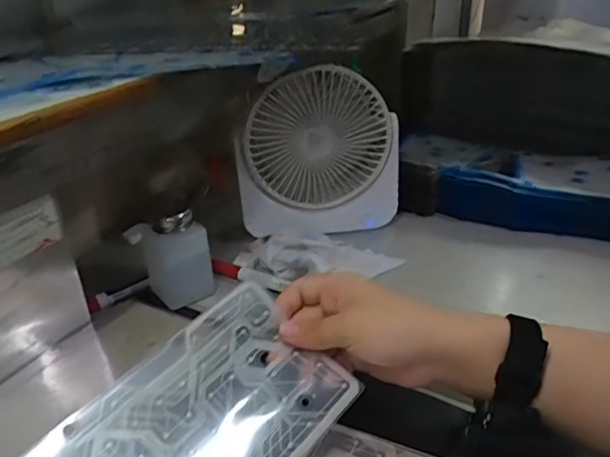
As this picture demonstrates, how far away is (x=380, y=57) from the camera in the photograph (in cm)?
74.6

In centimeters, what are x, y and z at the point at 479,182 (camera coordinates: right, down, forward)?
(22.1, -5.8, 67.1)

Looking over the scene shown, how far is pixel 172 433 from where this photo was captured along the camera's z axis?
343 millimetres

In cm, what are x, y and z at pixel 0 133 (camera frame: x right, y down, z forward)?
(-15.5, -4.9, 26.9)

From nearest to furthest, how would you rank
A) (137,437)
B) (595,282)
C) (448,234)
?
(137,437), (595,282), (448,234)

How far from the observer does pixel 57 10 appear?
0.578 metres

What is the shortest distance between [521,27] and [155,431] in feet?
8.241

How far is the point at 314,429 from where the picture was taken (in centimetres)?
35.9

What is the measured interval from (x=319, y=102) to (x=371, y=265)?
19.5 cm

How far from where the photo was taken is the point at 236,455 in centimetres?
34.4

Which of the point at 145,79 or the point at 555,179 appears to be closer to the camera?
the point at 145,79

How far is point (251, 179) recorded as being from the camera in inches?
24.33

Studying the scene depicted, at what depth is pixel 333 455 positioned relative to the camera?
37.7 cm

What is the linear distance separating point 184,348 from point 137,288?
8.22 inches

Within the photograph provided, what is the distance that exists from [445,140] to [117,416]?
1.992ft

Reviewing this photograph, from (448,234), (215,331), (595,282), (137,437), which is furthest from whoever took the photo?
(448,234)

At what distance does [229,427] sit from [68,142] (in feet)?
0.687

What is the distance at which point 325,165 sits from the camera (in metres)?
0.621

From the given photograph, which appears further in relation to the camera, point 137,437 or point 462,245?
point 462,245

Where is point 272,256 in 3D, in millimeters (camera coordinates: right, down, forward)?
(-36, 31, 593)

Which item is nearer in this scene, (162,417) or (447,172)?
(162,417)

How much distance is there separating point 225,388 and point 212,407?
16mm

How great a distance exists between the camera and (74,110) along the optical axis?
305 millimetres
